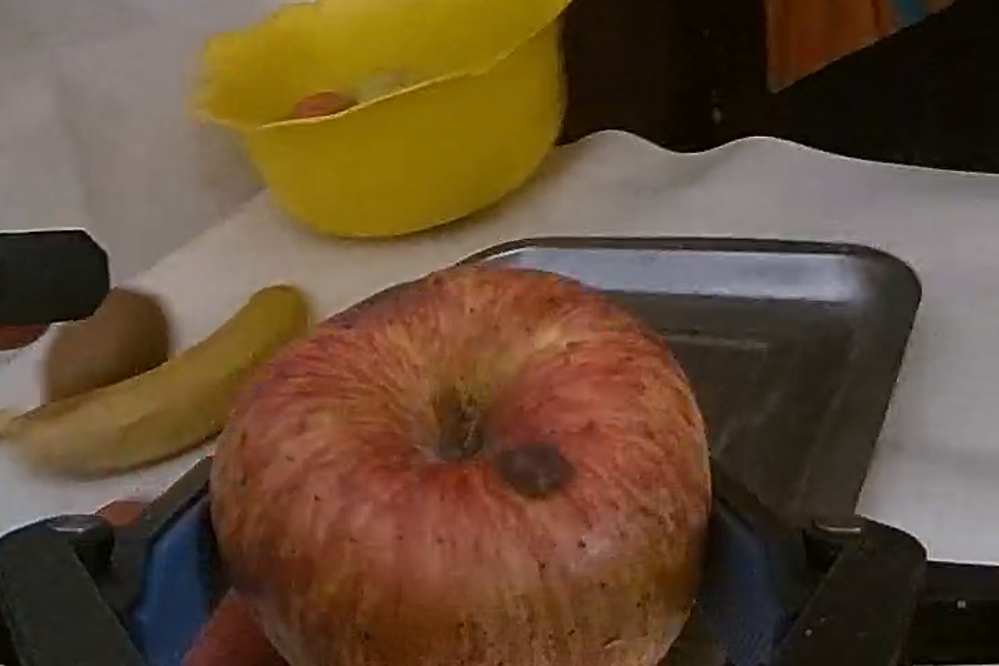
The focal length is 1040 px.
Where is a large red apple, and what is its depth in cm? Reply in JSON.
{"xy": [462, 508], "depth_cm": 9.6}
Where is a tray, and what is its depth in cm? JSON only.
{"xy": [792, 342], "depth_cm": 36.1}
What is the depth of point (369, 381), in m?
0.108
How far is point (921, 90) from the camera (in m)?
1.097
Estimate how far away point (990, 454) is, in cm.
28.4
